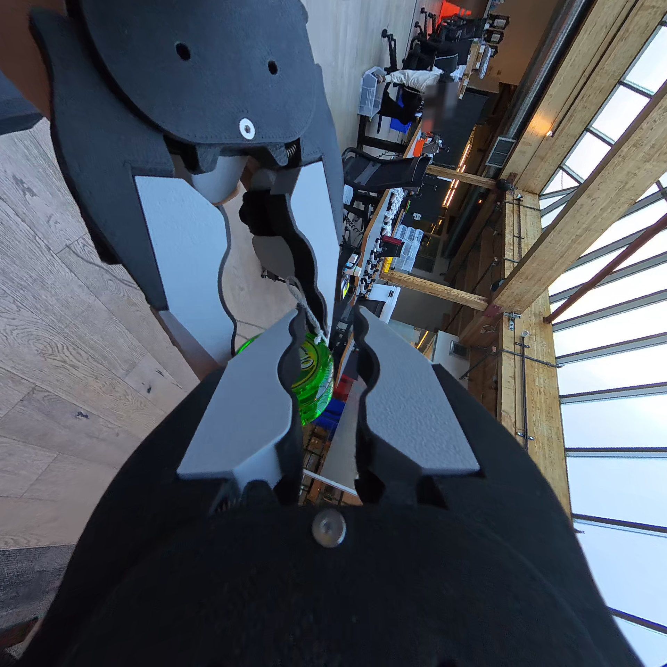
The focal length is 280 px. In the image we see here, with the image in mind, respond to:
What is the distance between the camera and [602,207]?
354.3 centimetres

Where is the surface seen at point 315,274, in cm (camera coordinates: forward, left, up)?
(13.9, 0.9, 2.9)

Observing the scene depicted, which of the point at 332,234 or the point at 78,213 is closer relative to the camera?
the point at 332,234

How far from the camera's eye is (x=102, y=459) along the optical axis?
4.331ft

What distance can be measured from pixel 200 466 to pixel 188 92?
102 mm

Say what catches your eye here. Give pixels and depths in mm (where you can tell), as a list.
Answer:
- string (310, 314)
- yoyo (314, 382): 143 mm

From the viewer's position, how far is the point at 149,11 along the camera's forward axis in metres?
0.071

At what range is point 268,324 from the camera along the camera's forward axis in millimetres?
2775

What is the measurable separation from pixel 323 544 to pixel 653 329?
6.168 metres

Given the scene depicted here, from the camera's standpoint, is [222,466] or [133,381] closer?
[222,466]

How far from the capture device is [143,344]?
133.5cm

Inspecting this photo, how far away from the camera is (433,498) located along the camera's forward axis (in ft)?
0.198

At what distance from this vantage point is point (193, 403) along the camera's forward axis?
8.1 cm

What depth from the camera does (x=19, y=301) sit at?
0.831 metres

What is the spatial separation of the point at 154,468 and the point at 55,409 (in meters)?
1.408

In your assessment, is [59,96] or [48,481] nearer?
[59,96]

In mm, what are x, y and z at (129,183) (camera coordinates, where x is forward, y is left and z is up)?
(79, 58, 42)

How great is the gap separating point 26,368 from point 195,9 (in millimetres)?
1282
